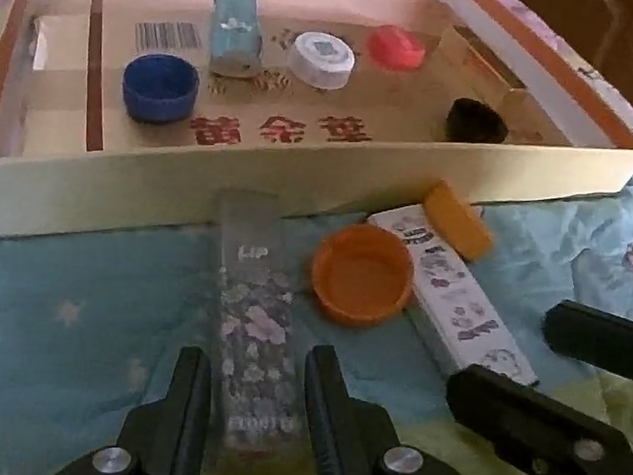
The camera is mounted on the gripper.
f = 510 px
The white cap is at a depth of 22.1 centimetres.
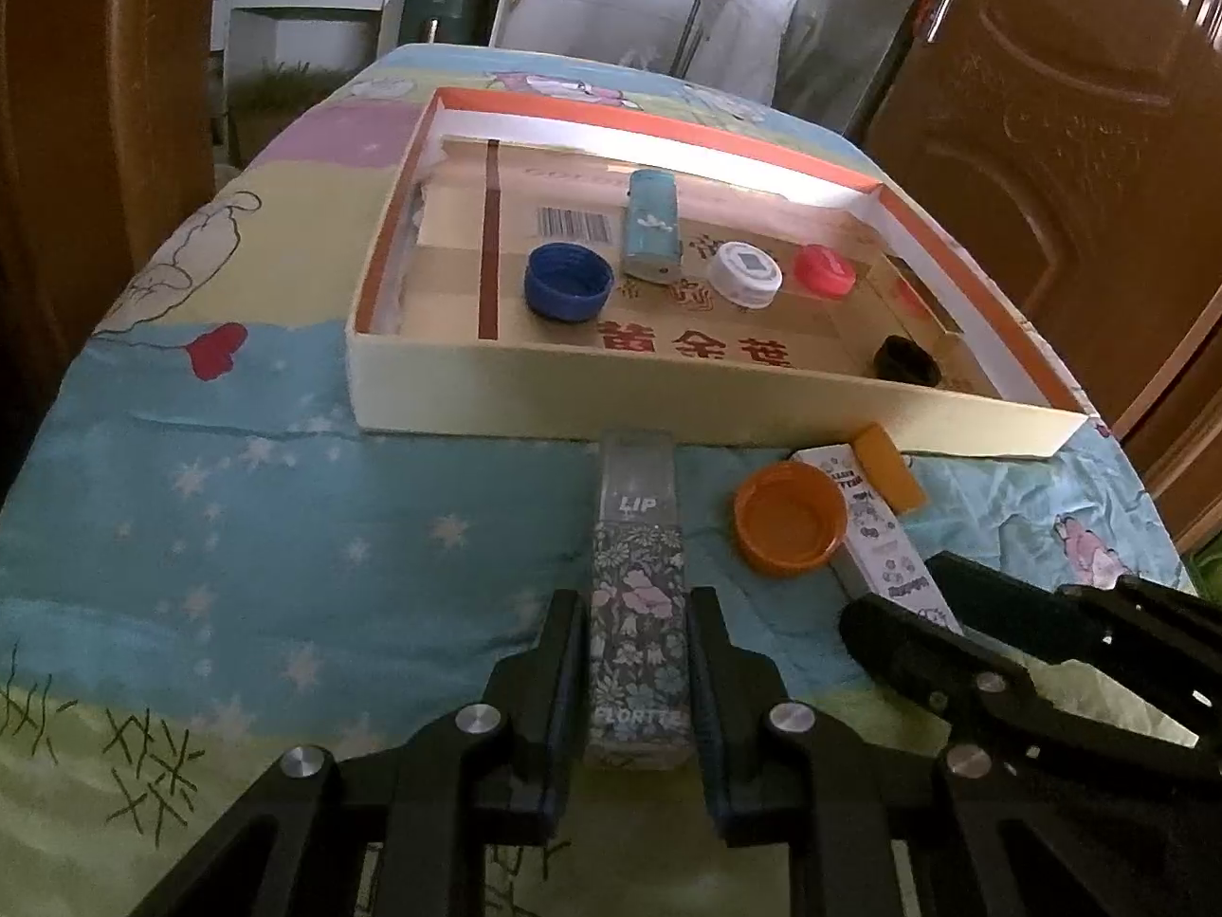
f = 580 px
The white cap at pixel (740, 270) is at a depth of 22.2 centimetres.
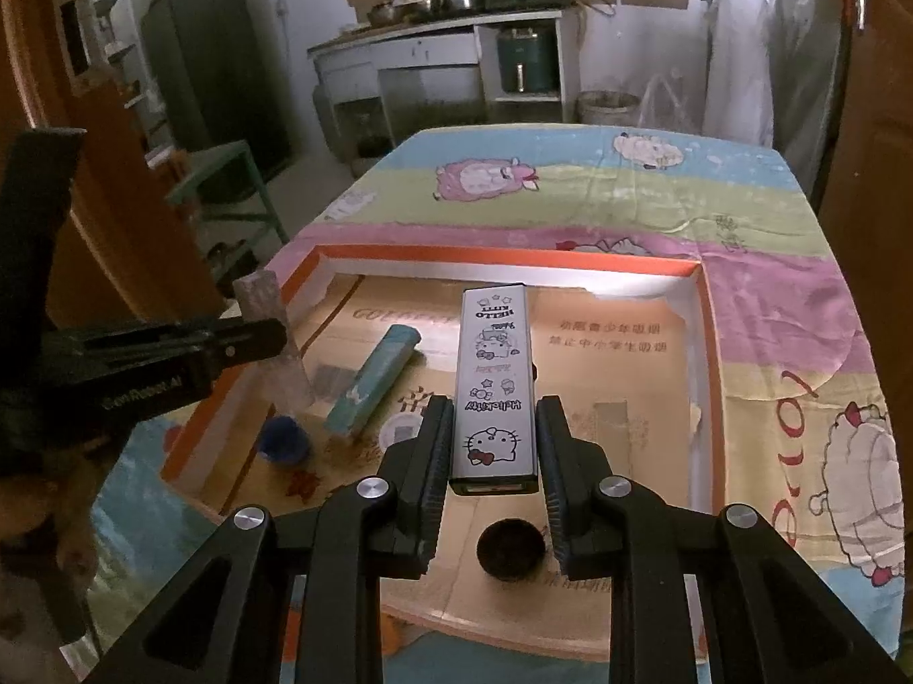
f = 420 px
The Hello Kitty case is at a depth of 12.4 centimetres.
